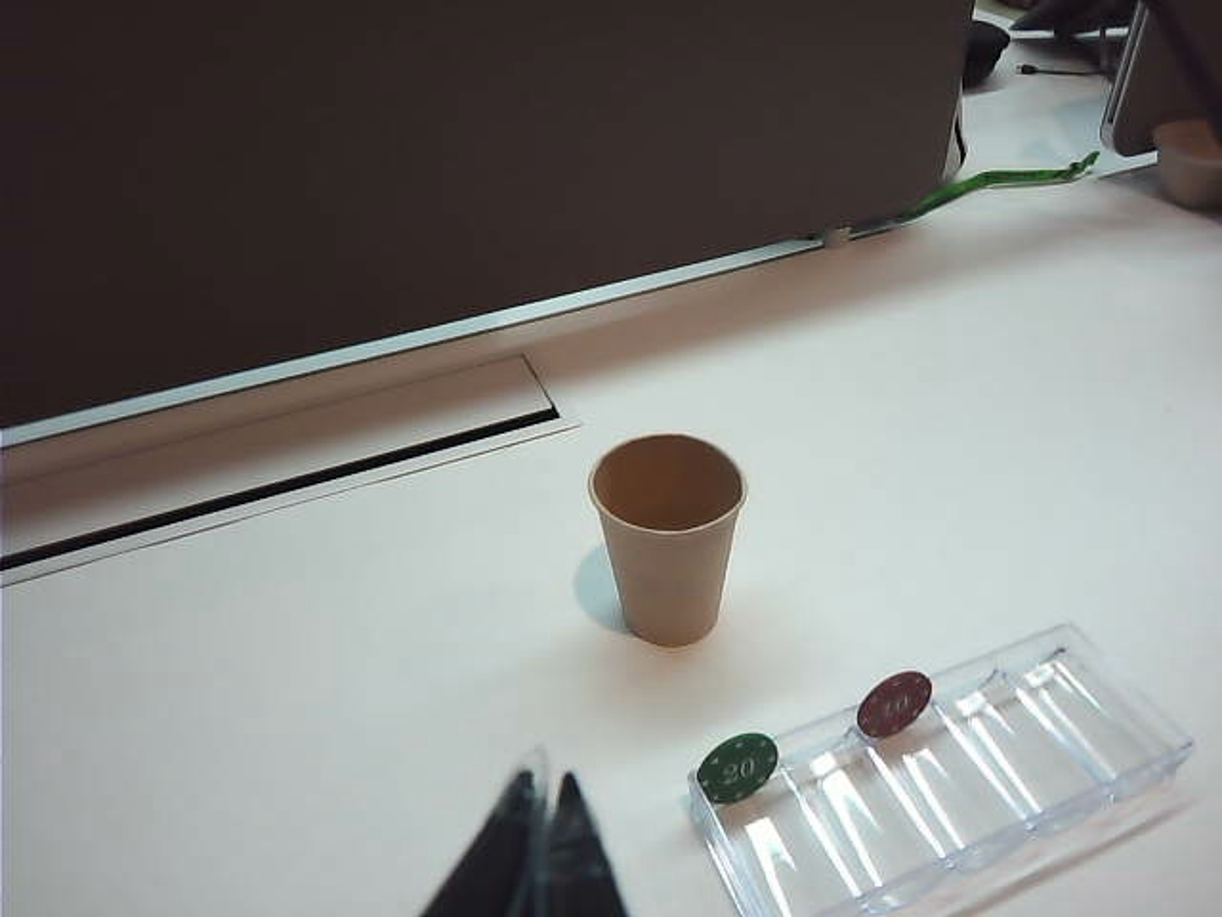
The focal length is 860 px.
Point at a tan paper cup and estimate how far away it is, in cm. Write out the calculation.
Location: (669, 495)
Edge pixels: (653, 436), (707, 631)
Size in pixels = sqrt((707 - 653)^2 + (631 - 436)^2) = 202 px
Real size: about 10.5 cm
Distance = focal length * real size / size in pixels = 860 * 10.5 / 202 = 44.7 cm
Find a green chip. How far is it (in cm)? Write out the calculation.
Location: (739, 765)
Edge pixels: (700, 786), (776, 748)
Size in pixels = sqrt((776 - 700)^2 + (786 - 748)^2) = 85 px
Real size: about 3.6 cm
Distance = focal length * real size / size in pixels = 860 * 3.6 / 85 = 36.4 cm
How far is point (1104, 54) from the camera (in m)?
1.169
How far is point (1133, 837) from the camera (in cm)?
36.4
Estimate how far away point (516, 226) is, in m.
0.647
